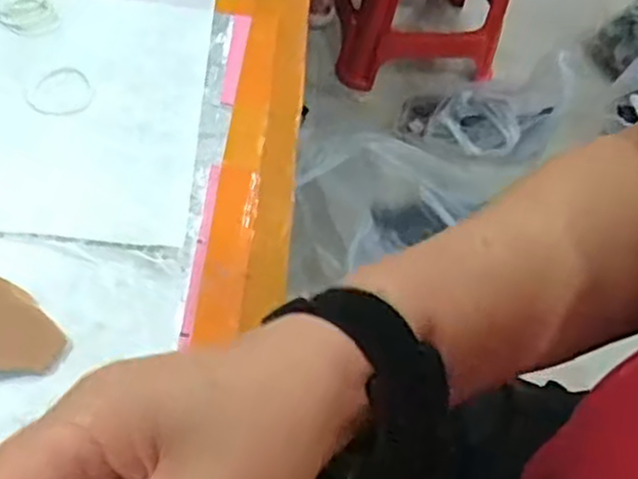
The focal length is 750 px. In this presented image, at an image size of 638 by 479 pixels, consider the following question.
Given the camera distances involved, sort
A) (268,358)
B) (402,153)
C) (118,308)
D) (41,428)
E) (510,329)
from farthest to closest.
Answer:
(402,153)
(118,308)
(510,329)
(268,358)
(41,428)

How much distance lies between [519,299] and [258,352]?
0.371ft

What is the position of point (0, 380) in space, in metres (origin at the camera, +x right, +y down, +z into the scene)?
(-0.149, 0.065, 0.337)

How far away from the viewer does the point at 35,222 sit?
0.391 meters

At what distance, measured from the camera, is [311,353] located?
25.0cm

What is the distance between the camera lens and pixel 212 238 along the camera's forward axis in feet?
1.337

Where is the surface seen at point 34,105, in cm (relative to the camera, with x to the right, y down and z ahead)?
(-17.6, -8.3, 44.3)

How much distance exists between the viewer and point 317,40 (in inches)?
66.26

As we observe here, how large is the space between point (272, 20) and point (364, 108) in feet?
3.786

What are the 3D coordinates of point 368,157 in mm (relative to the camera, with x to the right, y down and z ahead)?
(75, -135, 1230)

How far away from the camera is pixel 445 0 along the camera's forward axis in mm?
1904

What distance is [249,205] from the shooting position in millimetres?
424

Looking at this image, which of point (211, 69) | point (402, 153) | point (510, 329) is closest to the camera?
point (510, 329)

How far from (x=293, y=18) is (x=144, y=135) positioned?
0.472ft

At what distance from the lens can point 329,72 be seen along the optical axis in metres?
1.680

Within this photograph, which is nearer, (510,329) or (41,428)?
(41,428)

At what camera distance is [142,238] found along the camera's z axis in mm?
398

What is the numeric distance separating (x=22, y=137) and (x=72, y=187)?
48mm

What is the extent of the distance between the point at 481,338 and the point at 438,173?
104.0 cm

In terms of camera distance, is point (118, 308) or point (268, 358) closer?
point (268, 358)

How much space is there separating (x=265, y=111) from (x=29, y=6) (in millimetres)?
185

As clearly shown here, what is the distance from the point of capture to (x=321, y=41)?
1684mm

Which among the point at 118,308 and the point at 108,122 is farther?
the point at 108,122
